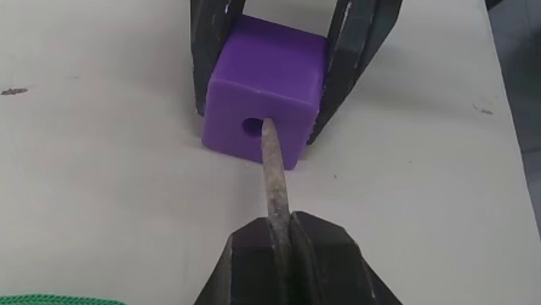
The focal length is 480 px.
Roughly how long would you say the purple block seen at (269, 69) is?
A) 2.0 cm
B) 2.9 cm
C) 6.2 cm
D) 4.2 cm
Answer: D
Hey, how wide's the purple block seen at (269, 69)?
A) 3.0 cm
B) 5.6 cm
C) 10.5 cm
Answer: A
what depth is the purple block seen at (269, 69) at
A) 4.4 cm
B) 13.5 cm
C) 2.5 cm
D) 7.7 cm
Answer: B
